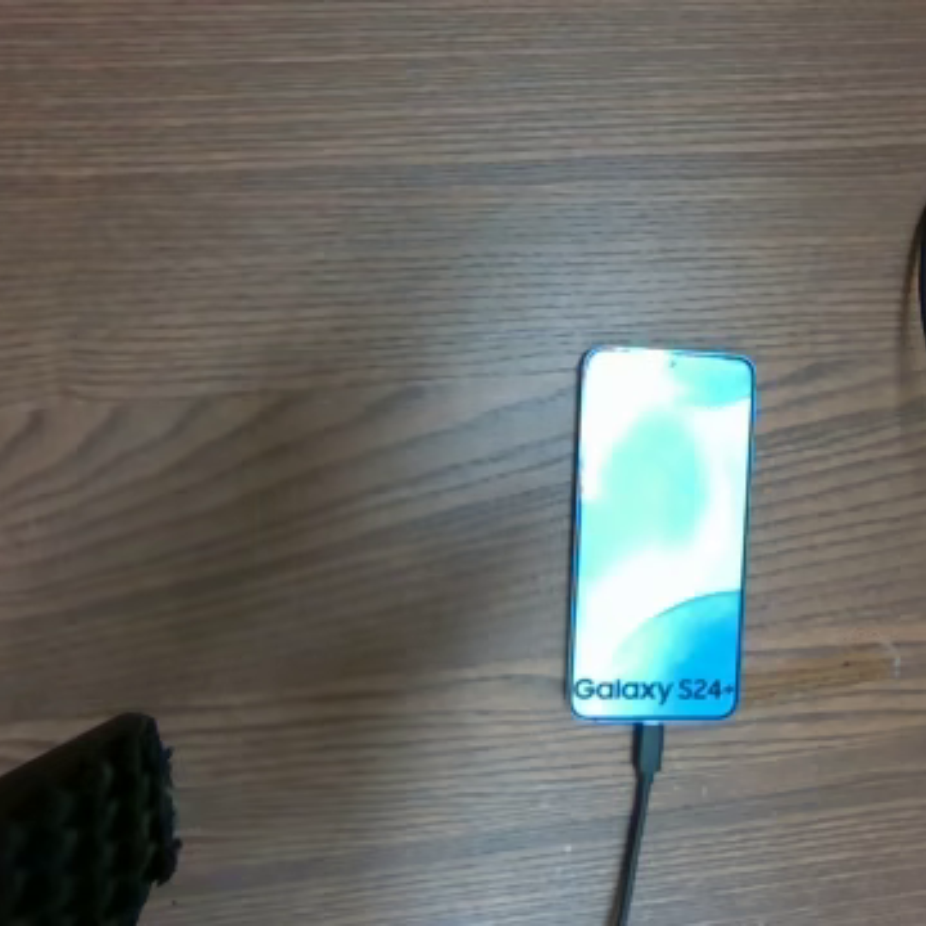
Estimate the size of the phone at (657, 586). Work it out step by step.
Physical size ~ 15.7 cm
Edge pixels: (650, 720), (670, 350)
Size in the image = sqrt((670 - 650)**2 + (720 - 350)**2) = 371 px
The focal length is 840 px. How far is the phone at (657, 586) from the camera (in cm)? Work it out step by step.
Depth = focal length * physical size / size in the image = 840 * 15.7 / 371 = 35.5 cm
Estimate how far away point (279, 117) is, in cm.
33.3
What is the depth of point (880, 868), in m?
0.386
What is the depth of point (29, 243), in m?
0.320
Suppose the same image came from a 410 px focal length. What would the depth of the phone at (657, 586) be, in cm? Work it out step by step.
Depth = focal length * physical size / size in the image = 410 * 15.7 / 371 = 17.4 cm
